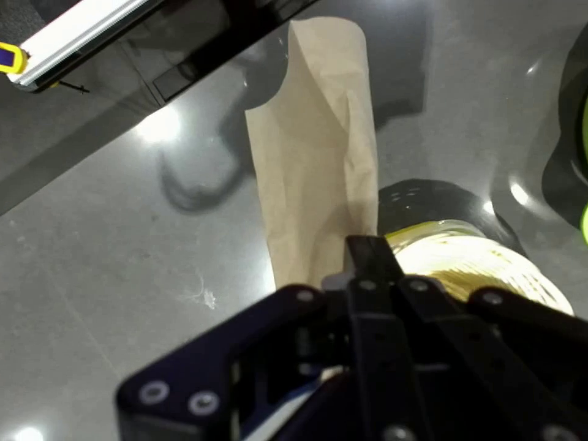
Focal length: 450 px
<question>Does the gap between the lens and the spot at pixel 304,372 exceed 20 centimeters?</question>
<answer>No.</answer>
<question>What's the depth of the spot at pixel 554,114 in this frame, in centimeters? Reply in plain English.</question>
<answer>The spot at pixel 554,114 sits 39.2 centimeters from the camera.</answer>
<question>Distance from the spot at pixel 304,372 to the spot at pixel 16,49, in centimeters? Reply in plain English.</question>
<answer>The actual distance between the spot at pixel 16,49 and the spot at pixel 304,372 is close to 47.4 centimeters.</answer>
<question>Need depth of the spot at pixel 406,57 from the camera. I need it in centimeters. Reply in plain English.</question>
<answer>In this image, the depth of the spot at pixel 406,57 is roughly 38.8 centimeters.</answer>
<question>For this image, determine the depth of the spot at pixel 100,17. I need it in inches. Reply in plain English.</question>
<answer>Seen from the camera, the spot at pixel 100,17 lies at a depth of 18.2 inches.</answer>
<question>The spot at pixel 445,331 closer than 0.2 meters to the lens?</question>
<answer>Yes.</answer>
